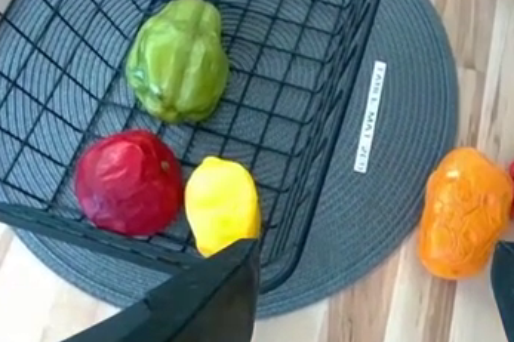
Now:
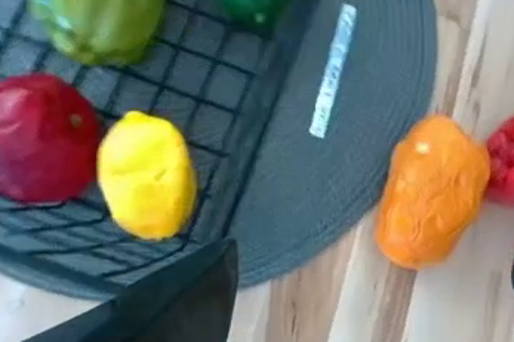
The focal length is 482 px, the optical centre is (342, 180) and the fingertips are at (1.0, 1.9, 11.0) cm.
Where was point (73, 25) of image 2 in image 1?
[161, 90]
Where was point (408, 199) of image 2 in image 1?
[444, 218]
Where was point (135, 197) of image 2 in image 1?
[215, 227]
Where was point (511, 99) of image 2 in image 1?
out of view
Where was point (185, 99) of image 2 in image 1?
[247, 147]
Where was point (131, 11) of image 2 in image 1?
[205, 76]
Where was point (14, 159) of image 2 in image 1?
[120, 198]
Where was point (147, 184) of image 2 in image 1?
[225, 216]
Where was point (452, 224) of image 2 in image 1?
[484, 237]
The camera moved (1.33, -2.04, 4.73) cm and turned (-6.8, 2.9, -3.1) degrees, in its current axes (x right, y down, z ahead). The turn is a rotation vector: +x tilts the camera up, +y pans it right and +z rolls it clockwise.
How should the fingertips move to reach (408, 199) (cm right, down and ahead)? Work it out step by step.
Match in image 1: (444, 218)
Lens distortion: small
Without the rotation = (444, 218) rotated by (6.8, -2.9, 3.1) degrees = (418, 165)
Disparity in y = 165 - 199 = -34 px
Pixels from centre = 165 - 180 = -15 px
Depth = (focal length × move down - pixels from centre × move ahead) / disparity = (482 × (-2.04) - (-15) × 4.73) / (-34) = (-983.28 - (-70.95)) / (-34) = -912.33 / (-34) = 26.8 cm
Right of the camera = (x - centre x) × depth / focal length = (408 - 342) × 26.8 / 482 = 3.7 cm
Down from the camera = (y - centre y) × depth / focal length = (199 - 180) × 26.8 / 482 = 1.1 cm
From the fingertips = (right, down, depth) - fingertips = (3.7, 1.1, 26.8) - (1.0, 1.9, 11.0) = (2.7, -0.8, 15.8) cm
Between the fingers? no
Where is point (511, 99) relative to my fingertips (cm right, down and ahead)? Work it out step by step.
Match in image 1: out of view, so can't triangulate
Depth by eye ≈ 33.4 cm
Right of the camera = (x - centre x) × depth / focal length = (511 - 342) × 33.4 / 482 = 11.7 cm
Down from the camera = (y - centre y) × depth / focal length = (99 - 180) × 33.4 / 482 = -5.6 cm
From the fingertips = (right, down, depth) - fingertips = (11.7, -5.6, 33.4) - (1.0, 1.9, 11.0) = (10.7, -7.5, 22.4) cm
Between the fingers? no
